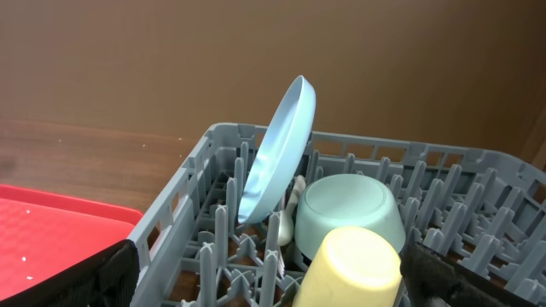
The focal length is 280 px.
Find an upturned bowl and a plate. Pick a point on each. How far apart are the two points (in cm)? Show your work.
Upturned bowl: pixel (350, 212), depth ≈ 26.2 cm
Plate: pixel (281, 153), depth ≈ 24.2 cm
Offset across the image ≈ 8.6 cm
Depth offset = 26.2 − 24.2 = 2.0 cm
Total distance = √(offset across the image² + depth offset²) = √(8.6² + 2.0²) = 8.8 cm
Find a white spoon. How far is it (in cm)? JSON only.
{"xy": [286, 226], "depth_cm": 30.3}
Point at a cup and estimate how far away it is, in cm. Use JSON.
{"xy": [354, 269], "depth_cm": 18.2}
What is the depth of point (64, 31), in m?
0.555
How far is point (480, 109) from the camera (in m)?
0.552
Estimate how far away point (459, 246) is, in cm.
35.6
